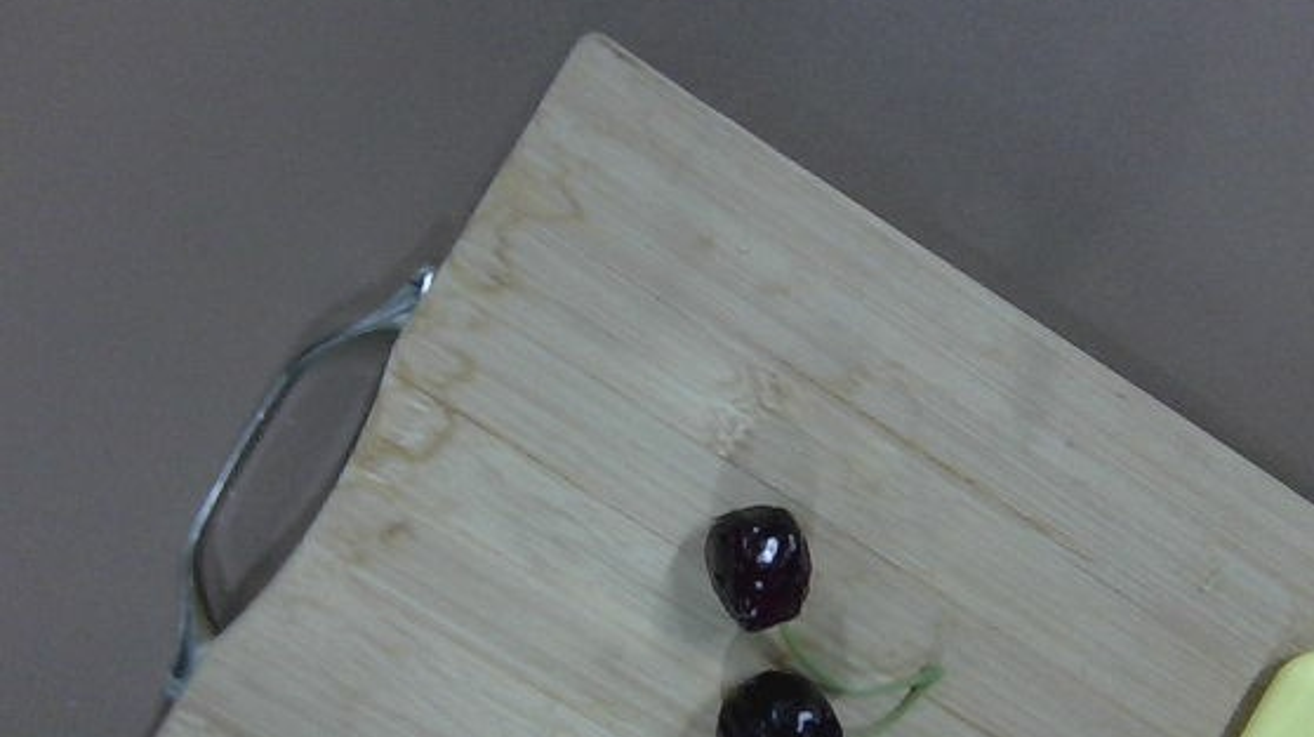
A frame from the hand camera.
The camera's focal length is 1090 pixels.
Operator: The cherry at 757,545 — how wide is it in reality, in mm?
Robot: Approximately 21 millimeters
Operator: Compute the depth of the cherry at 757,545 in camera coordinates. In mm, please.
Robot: Approximately 224 millimeters
